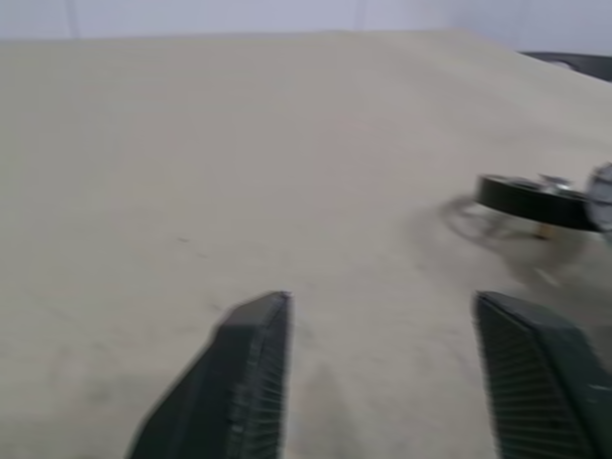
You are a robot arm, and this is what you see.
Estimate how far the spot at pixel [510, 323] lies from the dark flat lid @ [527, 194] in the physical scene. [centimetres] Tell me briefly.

My estimate is 19.0 cm.

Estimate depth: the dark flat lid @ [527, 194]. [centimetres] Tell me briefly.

Depth: 25.4 cm.

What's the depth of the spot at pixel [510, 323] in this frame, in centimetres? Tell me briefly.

That's 8.3 cm.

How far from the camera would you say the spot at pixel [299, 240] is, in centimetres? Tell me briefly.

Looks like 26.2 cm.

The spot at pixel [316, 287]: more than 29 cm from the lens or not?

no

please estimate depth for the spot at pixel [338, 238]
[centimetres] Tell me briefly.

Estimated at 26.7 cm.

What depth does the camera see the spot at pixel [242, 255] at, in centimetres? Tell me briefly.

It's roughly 24.6 cm from the lens.

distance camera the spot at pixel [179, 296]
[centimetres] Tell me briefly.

Approximately 21.9 cm.

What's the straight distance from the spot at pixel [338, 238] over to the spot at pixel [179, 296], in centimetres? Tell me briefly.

Straight line: 8.7 cm.

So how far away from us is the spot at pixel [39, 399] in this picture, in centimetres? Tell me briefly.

Its depth is about 17.0 cm.

